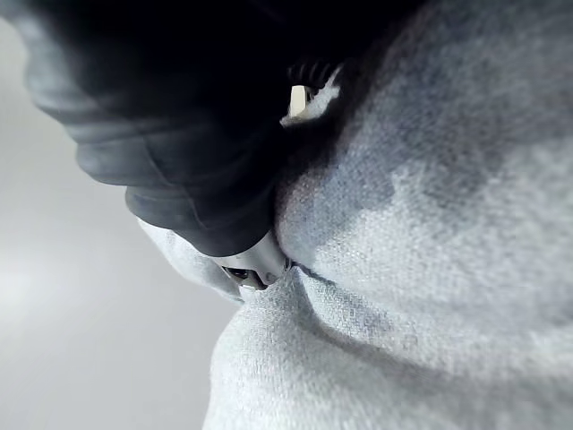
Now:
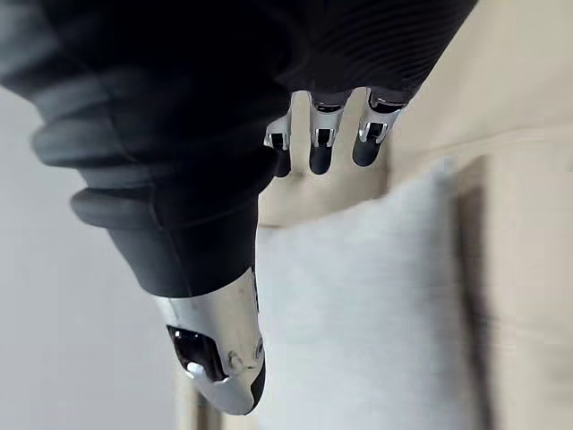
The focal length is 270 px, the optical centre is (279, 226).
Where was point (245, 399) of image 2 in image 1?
moved
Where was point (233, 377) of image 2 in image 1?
moved
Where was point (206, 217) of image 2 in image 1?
on the gripper
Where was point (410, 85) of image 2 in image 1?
on the gripper
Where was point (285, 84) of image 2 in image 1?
on the gripper
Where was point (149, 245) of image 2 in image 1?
on the gripper
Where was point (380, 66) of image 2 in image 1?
on the gripper
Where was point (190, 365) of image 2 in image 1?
on the gripper
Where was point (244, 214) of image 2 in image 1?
on the gripper
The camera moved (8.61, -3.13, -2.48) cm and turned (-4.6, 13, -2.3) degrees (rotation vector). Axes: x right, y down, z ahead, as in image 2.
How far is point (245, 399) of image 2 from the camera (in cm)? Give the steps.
Match in image 1: it moved, so can't triangulate
Depth by eye ~ 8.5 cm
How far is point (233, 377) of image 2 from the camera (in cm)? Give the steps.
Match in image 1: it moved, so can't triangulate
Depth by eye ~ 8.0 cm
